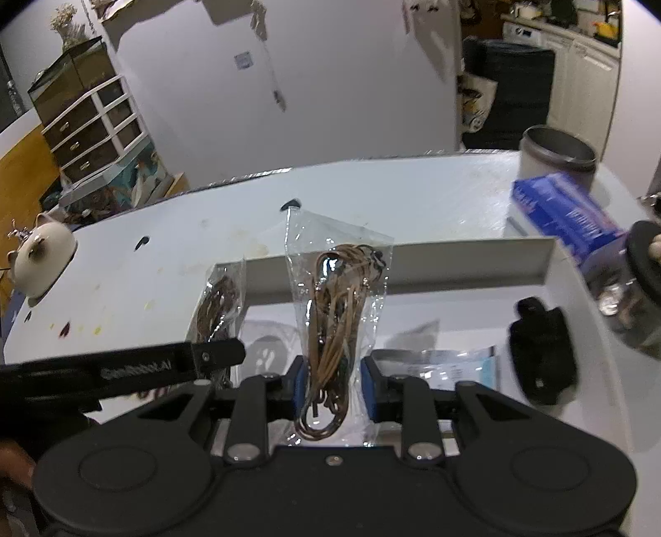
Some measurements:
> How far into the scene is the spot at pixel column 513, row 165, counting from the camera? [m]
The spot at pixel column 513, row 165 sits about 0.379 m away.
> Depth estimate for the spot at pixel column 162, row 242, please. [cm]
Estimated at 42.5 cm.
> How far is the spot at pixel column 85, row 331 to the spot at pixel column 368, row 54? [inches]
Roughly 39.7 in in a straight line.
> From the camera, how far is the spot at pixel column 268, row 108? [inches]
Around 37.8 in.
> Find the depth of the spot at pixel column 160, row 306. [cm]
About 33.6 cm.
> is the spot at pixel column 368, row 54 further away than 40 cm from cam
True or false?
true
